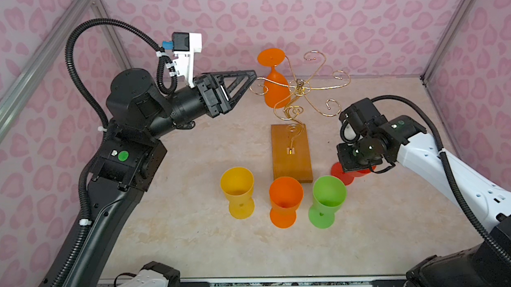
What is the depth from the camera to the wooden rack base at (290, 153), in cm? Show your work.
Physical span: about 12.2 cm
Edge pixels: (272, 154), (309, 152)
Span in pixels = sqrt((309 - 272)^2 + (154 - 152)^2) = 37 px
Focal length: about 310 px
Depth = focal length * physical span / span in pixels = 310 * 12.2 / 37 = 102.2 cm
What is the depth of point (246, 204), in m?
0.897
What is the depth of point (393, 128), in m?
0.575
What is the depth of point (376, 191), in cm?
93.3
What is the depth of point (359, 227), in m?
0.864
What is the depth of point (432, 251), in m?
0.819
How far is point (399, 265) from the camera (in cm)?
80.3
